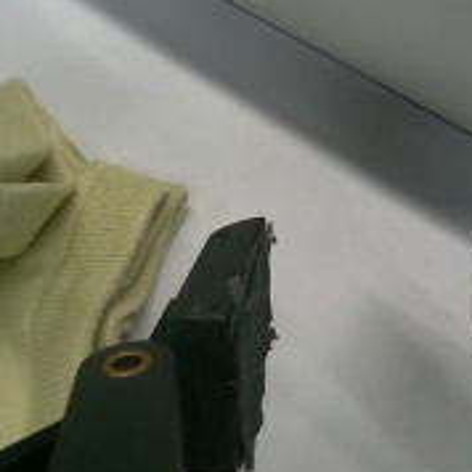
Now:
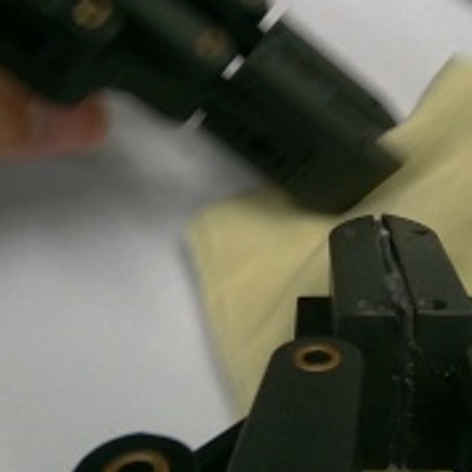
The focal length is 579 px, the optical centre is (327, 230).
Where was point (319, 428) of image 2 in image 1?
on the gripper
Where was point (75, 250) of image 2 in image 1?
out of view
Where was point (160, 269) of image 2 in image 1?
out of view
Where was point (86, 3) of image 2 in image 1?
moved
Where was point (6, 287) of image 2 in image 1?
out of view
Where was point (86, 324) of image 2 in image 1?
out of view
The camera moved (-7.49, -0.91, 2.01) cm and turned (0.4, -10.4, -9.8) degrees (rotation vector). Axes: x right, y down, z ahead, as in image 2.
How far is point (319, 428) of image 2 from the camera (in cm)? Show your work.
In image 1: it moves with the camera, so can't triangulate
Depth: about 5.4 cm
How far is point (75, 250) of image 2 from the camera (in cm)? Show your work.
In image 1: out of view, so can't triangulate
Depth: about 15.1 cm
